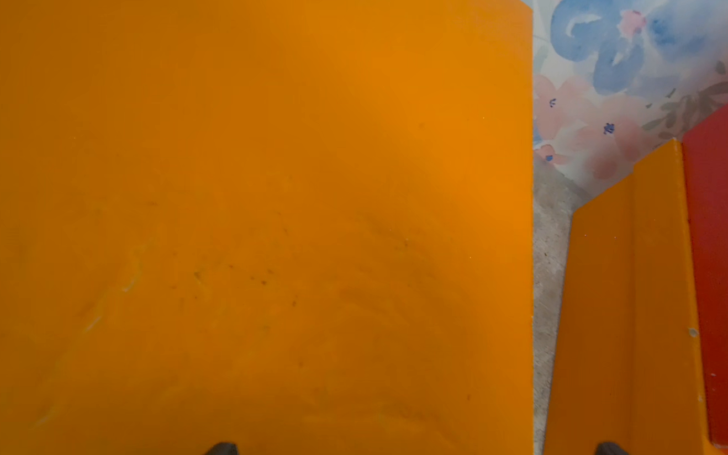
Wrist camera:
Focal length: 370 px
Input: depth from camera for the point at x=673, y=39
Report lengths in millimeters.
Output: 300 mm.
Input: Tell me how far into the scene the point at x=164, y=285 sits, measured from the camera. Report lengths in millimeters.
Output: 118 mm.
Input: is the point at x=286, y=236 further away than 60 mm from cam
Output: Yes.
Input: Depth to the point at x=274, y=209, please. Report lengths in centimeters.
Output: 13.9 cm.
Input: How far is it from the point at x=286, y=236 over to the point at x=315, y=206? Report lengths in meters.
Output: 0.016 m.
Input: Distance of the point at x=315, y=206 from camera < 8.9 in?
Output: Yes.
